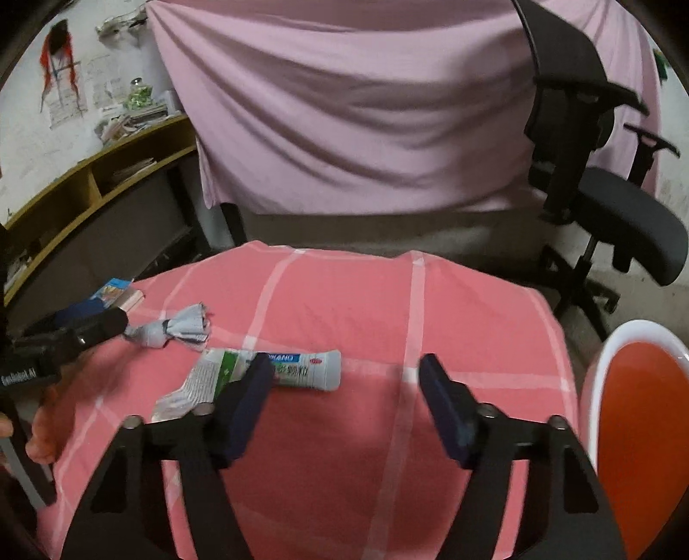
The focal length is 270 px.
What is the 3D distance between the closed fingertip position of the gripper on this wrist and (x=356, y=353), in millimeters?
25

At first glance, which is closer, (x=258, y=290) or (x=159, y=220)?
(x=258, y=290)

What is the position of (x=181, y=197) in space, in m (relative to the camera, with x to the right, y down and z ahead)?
(-0.797, -0.448, 1.088)

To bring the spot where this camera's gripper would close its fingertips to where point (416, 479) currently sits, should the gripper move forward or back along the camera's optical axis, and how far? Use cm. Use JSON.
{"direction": "back", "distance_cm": 3.4}

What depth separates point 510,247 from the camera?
894mm

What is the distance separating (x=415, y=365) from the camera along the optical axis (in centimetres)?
14.1

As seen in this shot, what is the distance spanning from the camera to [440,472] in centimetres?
9.6

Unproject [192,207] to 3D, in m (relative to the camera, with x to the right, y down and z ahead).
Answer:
(-0.756, -0.405, 1.147)

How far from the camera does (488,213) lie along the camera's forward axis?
83.9cm

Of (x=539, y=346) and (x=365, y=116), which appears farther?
(x=365, y=116)

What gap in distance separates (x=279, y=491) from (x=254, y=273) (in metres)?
0.16

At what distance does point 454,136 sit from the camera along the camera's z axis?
64.9 centimetres

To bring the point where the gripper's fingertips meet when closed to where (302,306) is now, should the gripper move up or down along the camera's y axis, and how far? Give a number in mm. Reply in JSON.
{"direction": "up", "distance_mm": 24}

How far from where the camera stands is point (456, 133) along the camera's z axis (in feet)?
2.10

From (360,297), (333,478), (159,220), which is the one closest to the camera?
(333,478)

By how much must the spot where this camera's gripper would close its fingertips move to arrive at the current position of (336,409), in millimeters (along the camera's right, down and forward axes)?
(-4, 27, 0)

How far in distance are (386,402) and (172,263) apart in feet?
4.23

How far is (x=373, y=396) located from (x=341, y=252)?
0.14m

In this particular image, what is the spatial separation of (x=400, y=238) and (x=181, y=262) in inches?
41.25

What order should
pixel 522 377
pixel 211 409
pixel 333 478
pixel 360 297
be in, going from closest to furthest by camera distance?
pixel 211 409
pixel 333 478
pixel 522 377
pixel 360 297

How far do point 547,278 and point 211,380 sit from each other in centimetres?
103.0

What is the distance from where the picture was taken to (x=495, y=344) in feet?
0.47

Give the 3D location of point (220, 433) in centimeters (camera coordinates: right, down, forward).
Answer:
(-3.5, 4.2, 6.2)

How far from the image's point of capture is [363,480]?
3.88 inches

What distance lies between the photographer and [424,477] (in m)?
0.10

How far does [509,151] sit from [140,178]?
1150 mm
